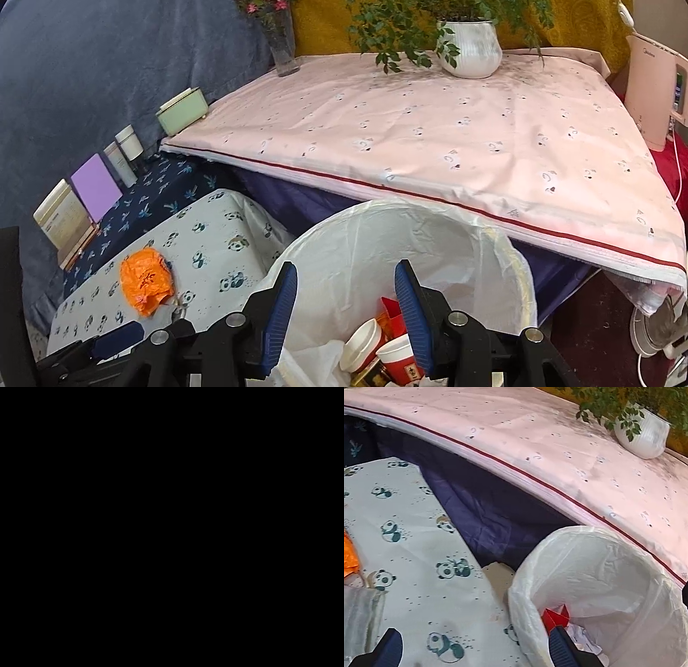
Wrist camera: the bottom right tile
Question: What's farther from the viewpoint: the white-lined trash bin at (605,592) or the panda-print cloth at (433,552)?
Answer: white-lined trash bin

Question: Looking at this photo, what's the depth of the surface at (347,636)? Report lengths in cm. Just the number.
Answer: 14.9

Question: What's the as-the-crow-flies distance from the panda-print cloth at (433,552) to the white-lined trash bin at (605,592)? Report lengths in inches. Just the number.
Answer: 11.0

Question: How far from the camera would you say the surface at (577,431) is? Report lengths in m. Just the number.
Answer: 0.585

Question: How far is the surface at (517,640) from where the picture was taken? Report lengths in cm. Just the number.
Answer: 20.0

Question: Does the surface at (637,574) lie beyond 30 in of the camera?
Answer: No.

